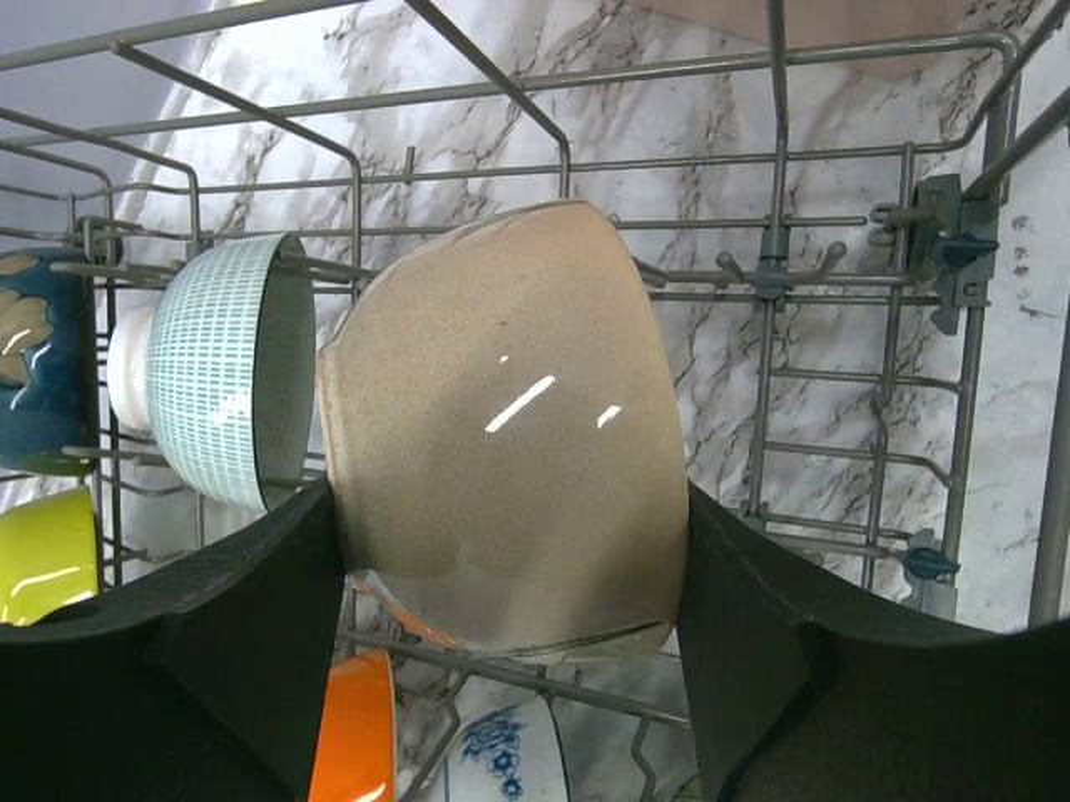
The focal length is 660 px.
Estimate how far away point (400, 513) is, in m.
0.128
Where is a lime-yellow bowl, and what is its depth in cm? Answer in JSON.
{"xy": [44, 558], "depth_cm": 32.8}
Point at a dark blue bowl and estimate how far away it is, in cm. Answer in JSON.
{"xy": [34, 361], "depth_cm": 29.5}
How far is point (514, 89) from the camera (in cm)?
22.5
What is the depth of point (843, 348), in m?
0.283
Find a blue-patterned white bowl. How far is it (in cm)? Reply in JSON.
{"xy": [236, 366], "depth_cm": 21.1}
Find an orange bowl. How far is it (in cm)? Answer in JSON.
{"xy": [355, 727], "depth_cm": 26.3}
